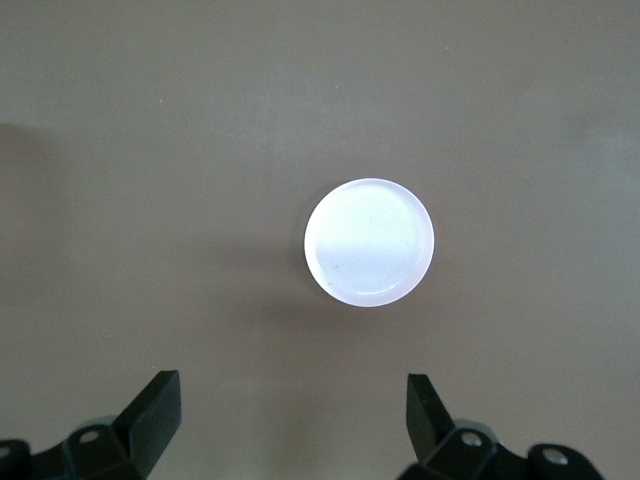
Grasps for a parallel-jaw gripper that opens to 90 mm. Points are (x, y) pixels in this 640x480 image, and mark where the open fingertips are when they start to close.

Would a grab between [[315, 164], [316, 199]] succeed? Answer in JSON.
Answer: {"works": false, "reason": "finger_hits_object"}

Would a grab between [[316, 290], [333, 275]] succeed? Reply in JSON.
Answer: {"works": true}

